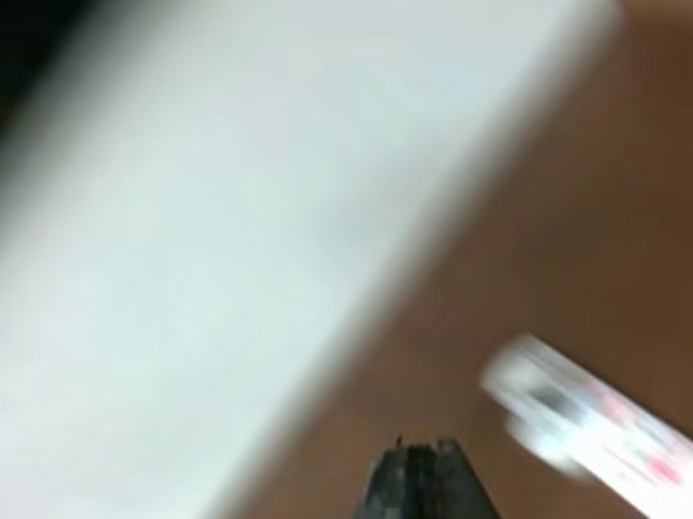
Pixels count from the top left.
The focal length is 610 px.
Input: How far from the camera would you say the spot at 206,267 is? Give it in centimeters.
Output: Close to 60.0 centimeters.
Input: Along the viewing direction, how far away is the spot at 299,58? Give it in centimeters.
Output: About 55.8 centimeters from the camera.
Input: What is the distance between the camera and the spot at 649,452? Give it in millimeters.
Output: I'd say 446 millimeters.
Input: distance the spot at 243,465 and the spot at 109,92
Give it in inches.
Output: ~17.6 inches
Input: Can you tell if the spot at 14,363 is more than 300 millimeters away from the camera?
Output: yes
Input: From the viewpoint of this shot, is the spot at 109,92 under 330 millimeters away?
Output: no
